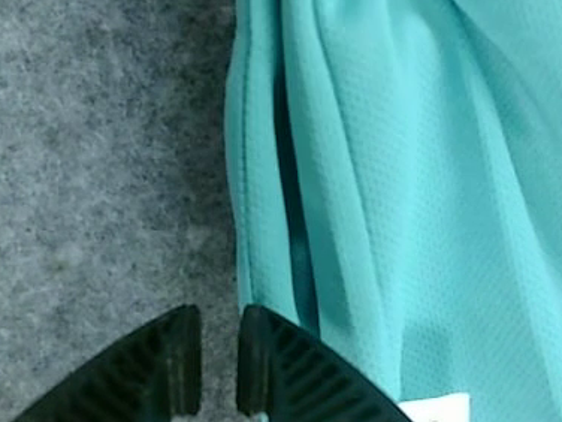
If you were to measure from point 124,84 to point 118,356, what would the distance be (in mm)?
71

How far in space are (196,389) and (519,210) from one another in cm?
7.3

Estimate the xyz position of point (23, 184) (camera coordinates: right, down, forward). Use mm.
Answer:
(-59, -6, 153)

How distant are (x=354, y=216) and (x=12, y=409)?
91mm

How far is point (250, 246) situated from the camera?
0.434 ft

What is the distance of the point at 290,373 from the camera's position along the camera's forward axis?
0.349 feet

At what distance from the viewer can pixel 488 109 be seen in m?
0.14

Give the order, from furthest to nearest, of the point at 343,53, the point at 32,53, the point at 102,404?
1. the point at 32,53
2. the point at 343,53
3. the point at 102,404

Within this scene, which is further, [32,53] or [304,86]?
[32,53]

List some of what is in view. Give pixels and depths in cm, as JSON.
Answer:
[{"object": "teal shirt", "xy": [468, 147], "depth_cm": 13.8}]

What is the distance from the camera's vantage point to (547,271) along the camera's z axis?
0.14 metres

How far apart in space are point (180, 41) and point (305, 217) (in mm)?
53

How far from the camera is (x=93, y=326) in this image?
0.507 feet

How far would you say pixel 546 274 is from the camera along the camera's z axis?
0.14 m

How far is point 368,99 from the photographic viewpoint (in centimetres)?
12.6

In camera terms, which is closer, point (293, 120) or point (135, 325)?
point (293, 120)

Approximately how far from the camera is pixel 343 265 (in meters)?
0.13

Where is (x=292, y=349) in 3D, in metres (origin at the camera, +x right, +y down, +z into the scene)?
(0.002, 0.023, 0.113)
